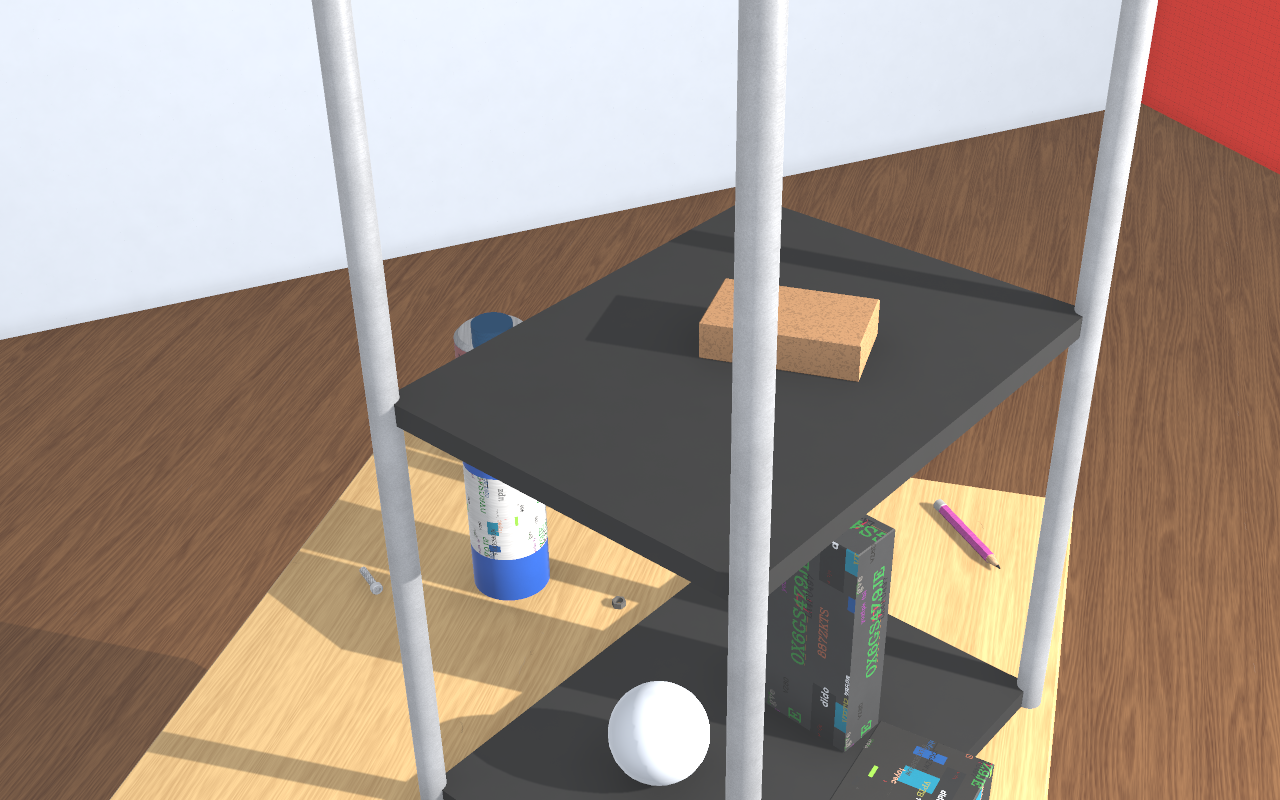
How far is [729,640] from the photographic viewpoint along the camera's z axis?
721mm

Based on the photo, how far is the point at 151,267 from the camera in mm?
3295

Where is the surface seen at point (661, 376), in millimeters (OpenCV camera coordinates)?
(12, -13, 864)

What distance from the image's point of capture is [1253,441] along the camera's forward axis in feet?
9.306

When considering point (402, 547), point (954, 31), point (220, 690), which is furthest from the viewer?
point (954, 31)

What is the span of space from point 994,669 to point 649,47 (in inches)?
103.74

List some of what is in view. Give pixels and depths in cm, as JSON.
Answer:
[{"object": "bolt", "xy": [371, 581], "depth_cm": 120.1}, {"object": "ball", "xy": [659, 733], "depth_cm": 96.8}]

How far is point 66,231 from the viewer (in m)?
3.181

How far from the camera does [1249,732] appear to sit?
2.217 meters

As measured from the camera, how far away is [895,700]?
1.069 meters

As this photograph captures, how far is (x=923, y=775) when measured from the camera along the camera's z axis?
81.7cm

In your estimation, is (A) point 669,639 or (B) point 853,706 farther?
(A) point 669,639

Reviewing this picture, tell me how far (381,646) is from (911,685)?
391 mm

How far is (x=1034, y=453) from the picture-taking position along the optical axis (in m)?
2.817

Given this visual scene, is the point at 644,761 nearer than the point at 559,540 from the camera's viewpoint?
Yes

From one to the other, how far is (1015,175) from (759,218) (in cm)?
339.5

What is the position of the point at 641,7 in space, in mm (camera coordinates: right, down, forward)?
(3, -885, 3463)

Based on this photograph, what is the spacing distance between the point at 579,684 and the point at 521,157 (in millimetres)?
2563
